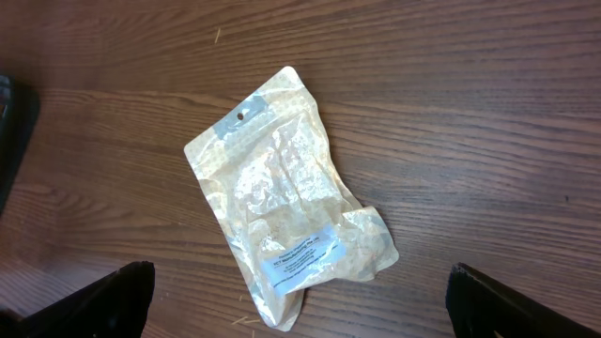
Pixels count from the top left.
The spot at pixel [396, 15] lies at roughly 303 millimetres from the camera.
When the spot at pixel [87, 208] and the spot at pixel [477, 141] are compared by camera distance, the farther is the spot at pixel [87, 208].
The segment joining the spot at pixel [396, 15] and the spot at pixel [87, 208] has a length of 474 millimetres.
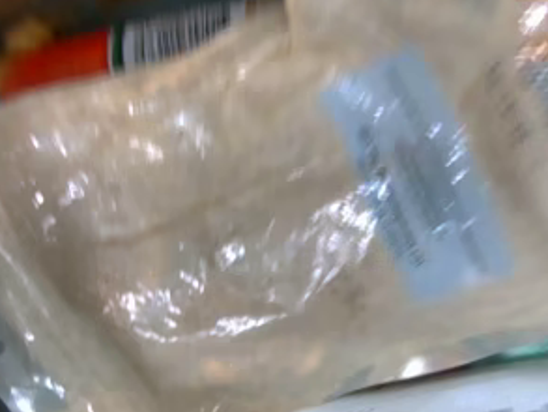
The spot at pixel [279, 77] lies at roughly 194 millimetres from the camera.
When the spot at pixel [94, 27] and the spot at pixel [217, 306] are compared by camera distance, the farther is the spot at pixel [94, 27].
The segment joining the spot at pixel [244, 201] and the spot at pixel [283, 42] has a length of 53 millimetres.
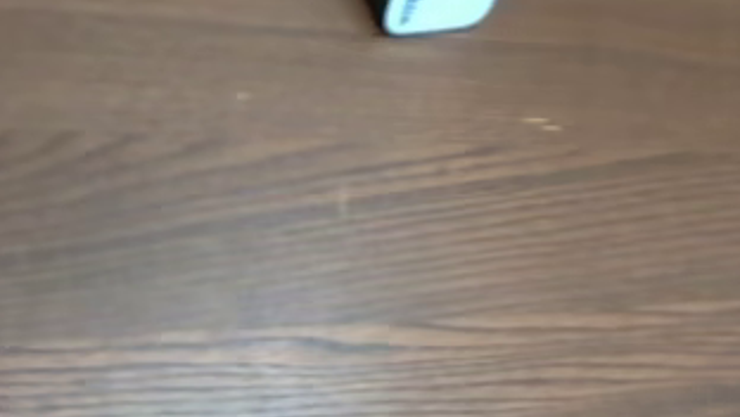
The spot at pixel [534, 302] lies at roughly 469 millimetres from the camera.
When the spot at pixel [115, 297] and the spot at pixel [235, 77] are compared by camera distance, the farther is the spot at pixel [235, 77].
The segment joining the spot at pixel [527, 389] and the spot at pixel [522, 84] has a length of 229 millimetres.
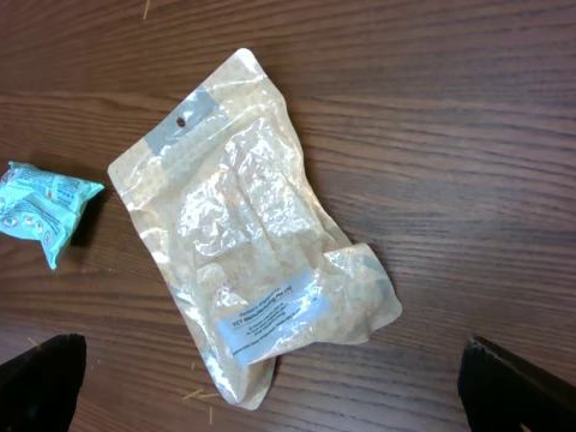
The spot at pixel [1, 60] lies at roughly 420 millimetres from the camera.
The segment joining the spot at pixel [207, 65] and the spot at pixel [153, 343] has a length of 239 millimetres.
